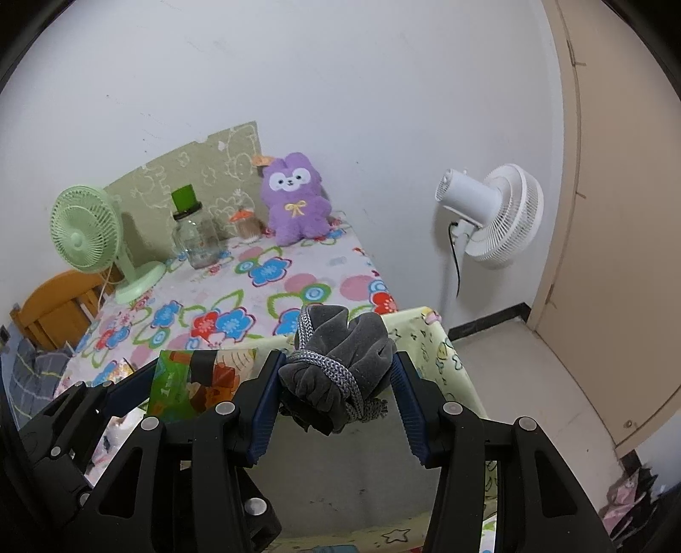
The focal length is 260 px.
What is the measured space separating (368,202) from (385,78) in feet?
1.15

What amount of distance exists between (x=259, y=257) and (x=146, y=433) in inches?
19.52

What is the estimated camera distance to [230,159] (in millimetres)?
549

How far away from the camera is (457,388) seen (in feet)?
0.46

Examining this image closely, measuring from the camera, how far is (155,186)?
530 mm

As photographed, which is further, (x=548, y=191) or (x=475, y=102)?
(x=548, y=191)

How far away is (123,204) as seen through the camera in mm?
525

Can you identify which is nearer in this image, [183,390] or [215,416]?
[215,416]

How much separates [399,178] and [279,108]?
0.36m

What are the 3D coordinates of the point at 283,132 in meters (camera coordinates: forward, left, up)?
(0.539, 0.132, 0.384)

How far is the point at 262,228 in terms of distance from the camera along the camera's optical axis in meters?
0.64

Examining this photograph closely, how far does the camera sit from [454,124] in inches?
22.75

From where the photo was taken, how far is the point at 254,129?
51.9cm

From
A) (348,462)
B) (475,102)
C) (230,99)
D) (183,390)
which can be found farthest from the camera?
(475,102)

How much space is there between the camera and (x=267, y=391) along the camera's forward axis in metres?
0.09

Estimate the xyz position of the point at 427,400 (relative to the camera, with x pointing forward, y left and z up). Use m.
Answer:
(0.081, -0.031, -0.037)

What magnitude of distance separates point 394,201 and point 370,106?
27.5 cm

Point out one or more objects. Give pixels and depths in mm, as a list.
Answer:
- white floor fan (494, 216): 535 mm
- grey velvet pouch (341, 369): 96 mm
